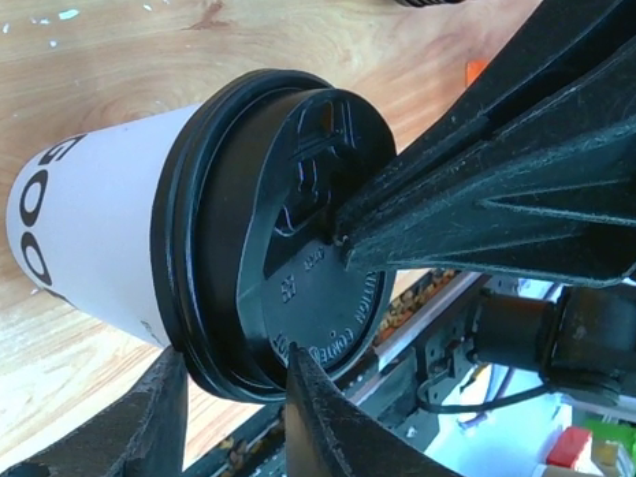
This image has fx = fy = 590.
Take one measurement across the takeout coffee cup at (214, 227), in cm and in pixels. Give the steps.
True size ≈ 7.9 cm
Edge pixels: (173, 112), (275, 399)
Size in pixels = sqrt((275 - 173)^2 + (399 - 112)^2) = 305 px
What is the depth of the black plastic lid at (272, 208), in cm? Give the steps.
True size ≈ 8.0 cm
Edge pixels: (265, 401), (278, 71)
Size in pixels = sqrt((278 - 265)^2 + (401 - 71)^2) = 330 px
Distance from the camera = focal length * true size / size in pixels = 590 * 8.0 / 330 = 14.3 cm
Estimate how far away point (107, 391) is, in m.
0.26
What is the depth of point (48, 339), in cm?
23.1
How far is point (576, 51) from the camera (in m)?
0.13
